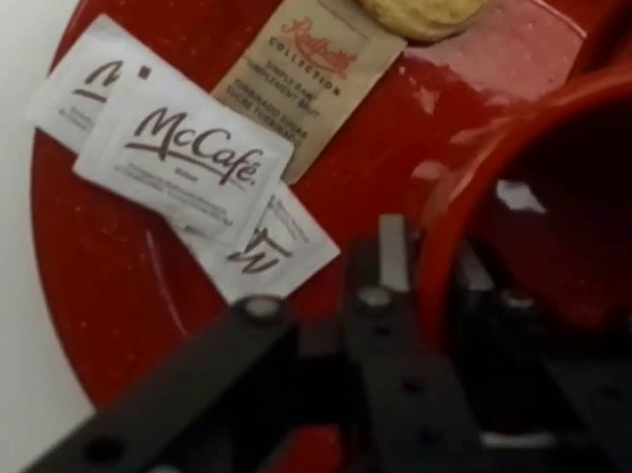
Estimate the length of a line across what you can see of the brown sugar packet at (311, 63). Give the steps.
Physical size ≈ 5.3 cm
Edge pixels: (260, 123), (361, 7)
Apparent size = √((361 - 260)² + (123 - 7)²) = 154 px
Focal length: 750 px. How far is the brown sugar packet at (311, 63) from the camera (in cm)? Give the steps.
Depth = focal length · physical size / apparent size = 750 · 5.3 / 154 = 25.8 cm
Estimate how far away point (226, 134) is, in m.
0.260
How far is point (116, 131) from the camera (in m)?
0.249
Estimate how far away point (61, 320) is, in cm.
25.7
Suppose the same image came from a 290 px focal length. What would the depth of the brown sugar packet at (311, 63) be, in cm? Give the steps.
Depth = focal length · physical size / apparent size = 290 · 5.3 / 154 = 10.0 cm
